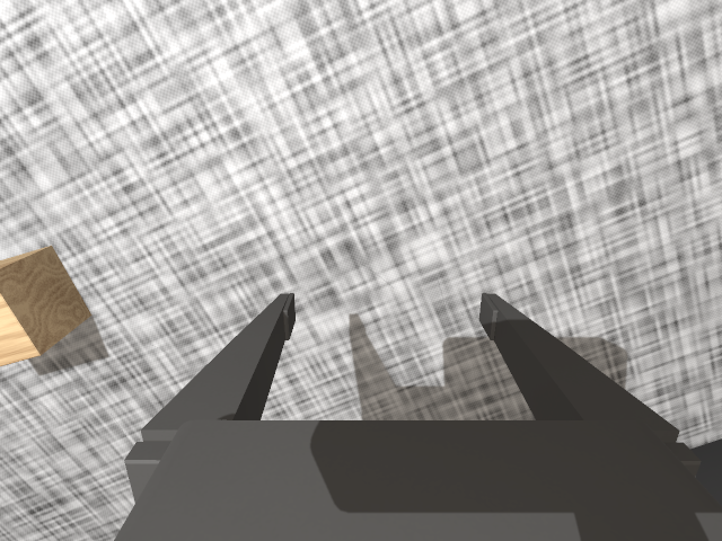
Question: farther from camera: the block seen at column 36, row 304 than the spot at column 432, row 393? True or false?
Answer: False.

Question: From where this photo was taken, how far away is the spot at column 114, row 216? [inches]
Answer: 9.2

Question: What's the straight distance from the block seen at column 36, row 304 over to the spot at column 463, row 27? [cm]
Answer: 25.7

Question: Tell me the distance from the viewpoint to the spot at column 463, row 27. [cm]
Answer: 20.5

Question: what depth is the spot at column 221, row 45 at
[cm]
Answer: 20.6

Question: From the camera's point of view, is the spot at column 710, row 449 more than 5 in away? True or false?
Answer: True.

